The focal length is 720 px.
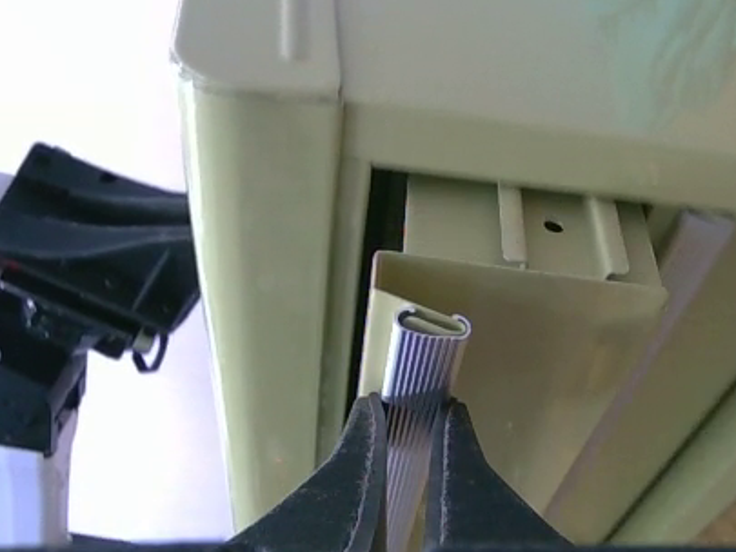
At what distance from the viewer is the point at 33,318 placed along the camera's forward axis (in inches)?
17.31

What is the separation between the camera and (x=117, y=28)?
931 millimetres

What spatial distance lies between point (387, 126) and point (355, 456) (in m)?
0.06

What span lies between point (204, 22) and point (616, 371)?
114mm

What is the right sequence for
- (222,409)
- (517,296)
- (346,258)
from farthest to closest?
(222,409) → (346,258) → (517,296)

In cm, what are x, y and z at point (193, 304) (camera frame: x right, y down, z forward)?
(-9.1, 1.5, 38.7)

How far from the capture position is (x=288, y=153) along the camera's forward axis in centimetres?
14.1

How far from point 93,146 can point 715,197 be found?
2.987 feet

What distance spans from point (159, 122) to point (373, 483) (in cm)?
91.4

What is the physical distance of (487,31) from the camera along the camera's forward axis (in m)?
0.16

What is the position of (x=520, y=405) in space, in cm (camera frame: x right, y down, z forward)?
(3.6, 3.1, 16.5)

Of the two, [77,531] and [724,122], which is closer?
[724,122]

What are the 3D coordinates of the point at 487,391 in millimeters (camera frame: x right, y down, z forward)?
(28, 27, 161)

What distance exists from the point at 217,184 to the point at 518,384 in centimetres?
7.8

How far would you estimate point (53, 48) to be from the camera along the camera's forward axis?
931mm

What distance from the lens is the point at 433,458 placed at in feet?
0.34

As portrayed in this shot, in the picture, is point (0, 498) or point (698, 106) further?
point (0, 498)

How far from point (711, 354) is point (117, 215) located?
29.5cm

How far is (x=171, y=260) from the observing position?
367 mm

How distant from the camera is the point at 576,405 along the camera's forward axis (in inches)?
6.48

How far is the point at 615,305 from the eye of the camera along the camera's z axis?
14.2 centimetres

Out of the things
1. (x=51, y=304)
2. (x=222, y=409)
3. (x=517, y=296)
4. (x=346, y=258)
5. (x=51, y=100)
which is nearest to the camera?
(x=517, y=296)

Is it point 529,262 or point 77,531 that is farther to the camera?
point 77,531
